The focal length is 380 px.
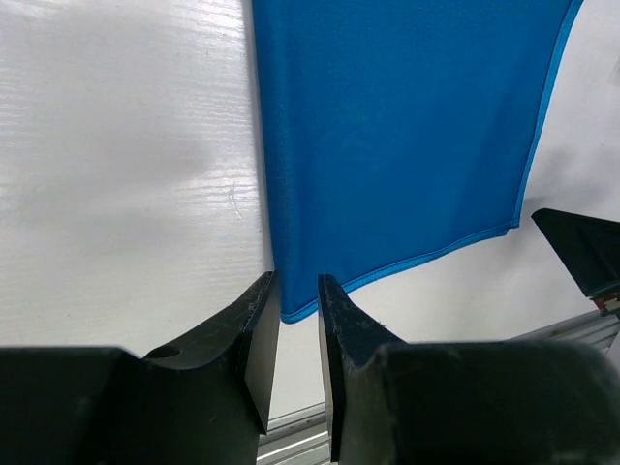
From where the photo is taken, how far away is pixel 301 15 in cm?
18.0

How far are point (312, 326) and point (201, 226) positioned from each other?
0.120 m

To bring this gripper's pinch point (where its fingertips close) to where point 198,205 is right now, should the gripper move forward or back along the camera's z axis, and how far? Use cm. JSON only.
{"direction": "forward", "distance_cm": 4.8}

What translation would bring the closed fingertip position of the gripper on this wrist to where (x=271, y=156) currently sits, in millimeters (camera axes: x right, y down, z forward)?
(-16, -60, 54)

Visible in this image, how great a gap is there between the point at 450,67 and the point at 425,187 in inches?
3.13

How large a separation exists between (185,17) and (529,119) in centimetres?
26.5

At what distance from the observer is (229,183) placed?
201mm

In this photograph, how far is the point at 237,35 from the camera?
17.2 cm

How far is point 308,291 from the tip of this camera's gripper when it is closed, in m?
0.107

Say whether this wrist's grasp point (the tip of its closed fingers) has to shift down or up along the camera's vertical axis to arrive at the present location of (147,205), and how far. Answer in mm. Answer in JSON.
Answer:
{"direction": "up", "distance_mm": 32}

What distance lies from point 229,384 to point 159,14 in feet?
0.500

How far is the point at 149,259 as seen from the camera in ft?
0.645

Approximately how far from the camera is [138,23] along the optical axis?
0.499 feet

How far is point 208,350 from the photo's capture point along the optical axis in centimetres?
7.5

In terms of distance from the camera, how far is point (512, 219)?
0.345m

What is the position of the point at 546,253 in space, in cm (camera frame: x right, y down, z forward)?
(25.7, 1.7, 41.3)

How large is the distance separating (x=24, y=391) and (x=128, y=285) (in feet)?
0.593

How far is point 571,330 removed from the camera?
0.553 m

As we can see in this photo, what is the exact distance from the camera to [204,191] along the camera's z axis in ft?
0.643

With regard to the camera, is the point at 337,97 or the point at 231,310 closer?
the point at 231,310

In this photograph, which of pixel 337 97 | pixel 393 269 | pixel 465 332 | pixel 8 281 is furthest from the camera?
pixel 465 332

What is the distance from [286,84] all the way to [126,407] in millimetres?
178

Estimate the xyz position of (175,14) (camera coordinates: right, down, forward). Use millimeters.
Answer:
(-57, -94, 157)

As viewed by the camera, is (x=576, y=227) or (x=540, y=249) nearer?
(x=576, y=227)

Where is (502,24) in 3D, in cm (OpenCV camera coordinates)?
(12.2, -13.8, 24.2)

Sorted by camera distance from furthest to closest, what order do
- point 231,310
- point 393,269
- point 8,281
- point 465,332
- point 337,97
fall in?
1. point 465,332
2. point 393,269
3. point 337,97
4. point 8,281
5. point 231,310

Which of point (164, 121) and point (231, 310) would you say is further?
point (164, 121)
